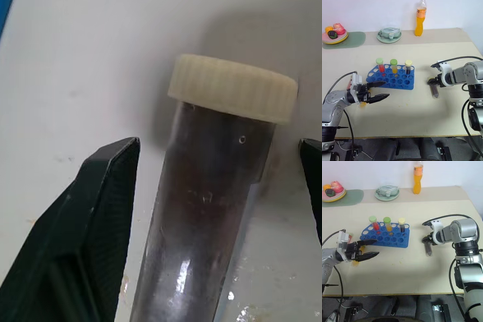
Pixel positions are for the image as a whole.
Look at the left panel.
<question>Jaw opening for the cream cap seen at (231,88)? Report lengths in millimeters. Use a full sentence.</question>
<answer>The width across the cream cap seen at (231,88) works out to 13mm.</answer>
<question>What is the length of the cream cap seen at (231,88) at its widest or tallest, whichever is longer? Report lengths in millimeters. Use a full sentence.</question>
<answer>Lengthwise, the cream cap seen at (231,88) comes in at around 35mm.</answer>
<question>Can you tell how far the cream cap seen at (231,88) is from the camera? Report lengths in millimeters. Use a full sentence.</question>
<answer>The cream cap seen at (231,88) lies at roughly 82mm from the camera.</answer>
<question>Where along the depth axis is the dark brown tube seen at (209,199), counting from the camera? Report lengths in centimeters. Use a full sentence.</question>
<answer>The dark brown tube seen at (209,199) appears at a camera distance of 8.9cm.</answer>
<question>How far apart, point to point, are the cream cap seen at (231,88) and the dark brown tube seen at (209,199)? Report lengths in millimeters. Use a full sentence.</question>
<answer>The distance from the cream cap seen at (231,88) to the dark brown tube seen at (209,199) is 31mm.</answer>
